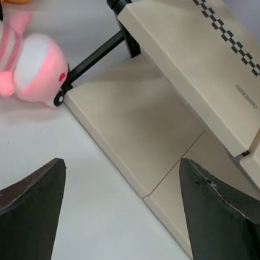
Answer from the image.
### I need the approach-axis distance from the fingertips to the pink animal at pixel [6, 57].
Depth-wise, along the approach, the pink animal at pixel [6, 57] lies in front of the fingers by 25.0 centimeters.

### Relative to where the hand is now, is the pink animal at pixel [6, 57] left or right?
The pink animal at pixel [6, 57] lies to the gripper's left.

